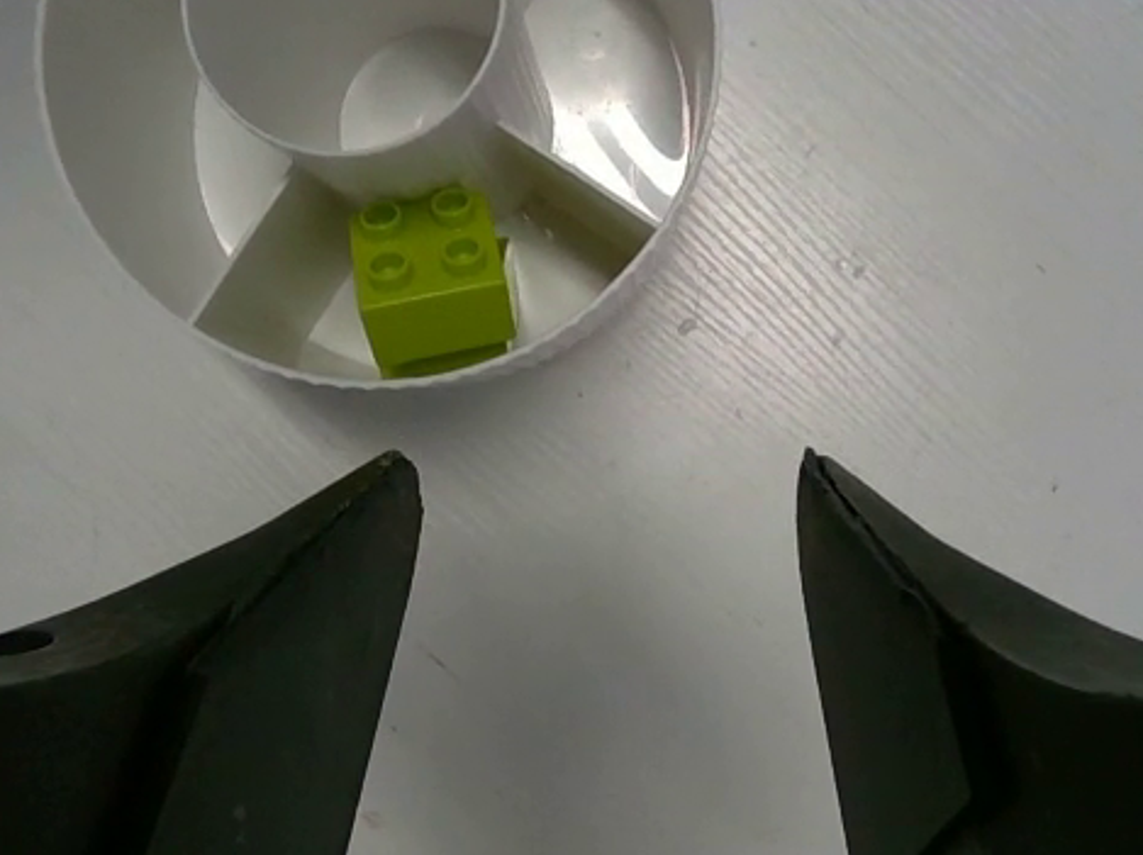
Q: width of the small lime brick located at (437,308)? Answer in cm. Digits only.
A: 3.1
